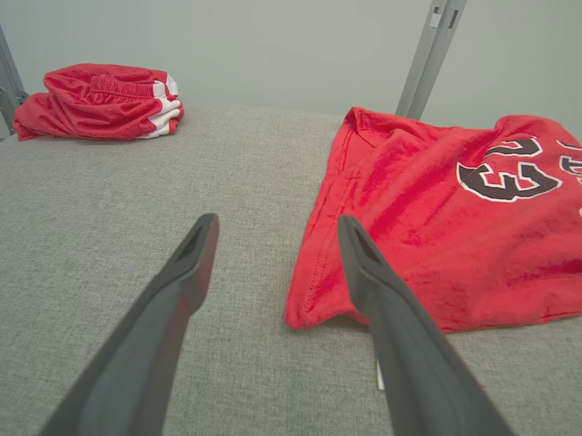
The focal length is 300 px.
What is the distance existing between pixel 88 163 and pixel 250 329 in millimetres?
226

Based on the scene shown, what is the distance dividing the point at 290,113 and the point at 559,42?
660mm

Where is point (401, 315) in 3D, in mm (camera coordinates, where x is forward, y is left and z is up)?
(70, -25, -22)

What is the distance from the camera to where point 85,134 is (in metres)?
0.284

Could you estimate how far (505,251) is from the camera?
0.195 meters

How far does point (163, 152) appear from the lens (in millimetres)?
289

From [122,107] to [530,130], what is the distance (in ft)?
1.394

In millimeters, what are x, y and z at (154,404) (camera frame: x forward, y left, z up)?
(62, 29, -40)

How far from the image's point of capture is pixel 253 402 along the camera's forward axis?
0.147 meters

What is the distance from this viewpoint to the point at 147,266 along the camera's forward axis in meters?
0.190

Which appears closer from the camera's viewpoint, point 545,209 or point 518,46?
point 545,209

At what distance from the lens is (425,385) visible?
0.059 m

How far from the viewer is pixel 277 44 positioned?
636 mm

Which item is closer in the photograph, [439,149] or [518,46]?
[439,149]

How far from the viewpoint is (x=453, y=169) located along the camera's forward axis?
0.938 ft

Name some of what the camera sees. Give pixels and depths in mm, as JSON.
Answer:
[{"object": "red shirt", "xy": [427, 241], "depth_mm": 226}]

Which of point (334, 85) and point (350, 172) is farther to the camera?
point (334, 85)

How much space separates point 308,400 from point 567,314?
7.01 inches
